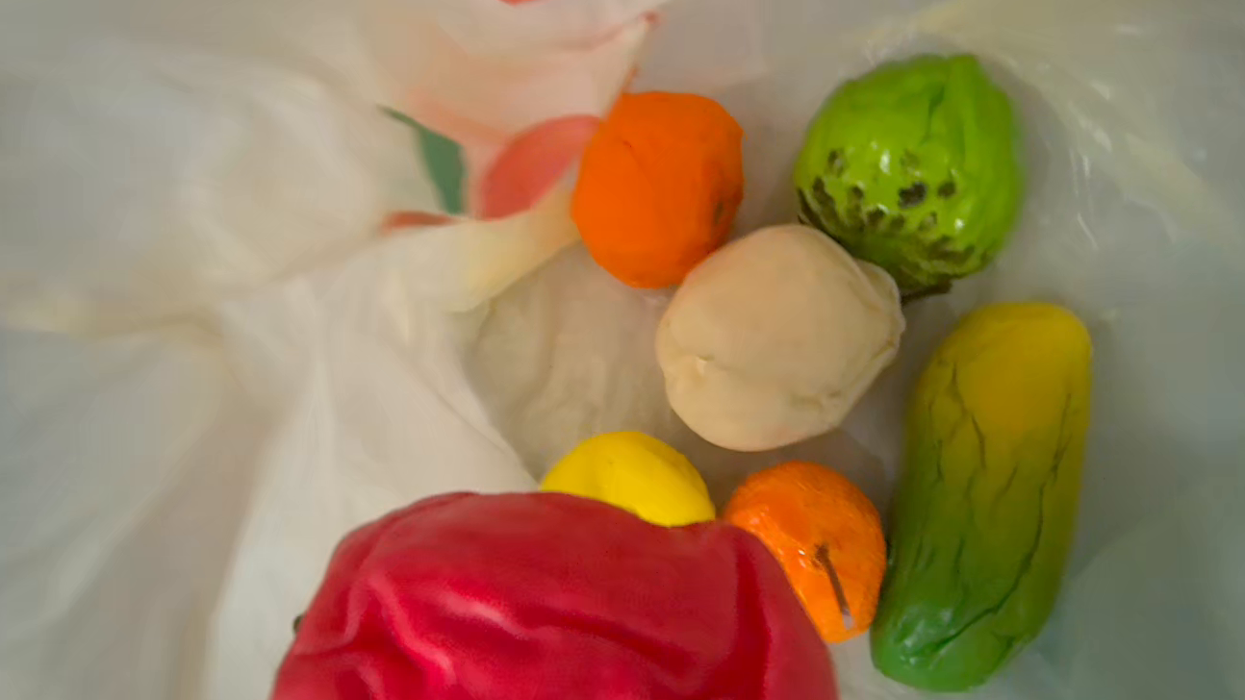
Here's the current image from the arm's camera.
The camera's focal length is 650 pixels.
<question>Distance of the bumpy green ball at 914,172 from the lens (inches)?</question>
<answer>7.7 inches.</answer>
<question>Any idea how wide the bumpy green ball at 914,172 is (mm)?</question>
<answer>68 millimeters.</answer>
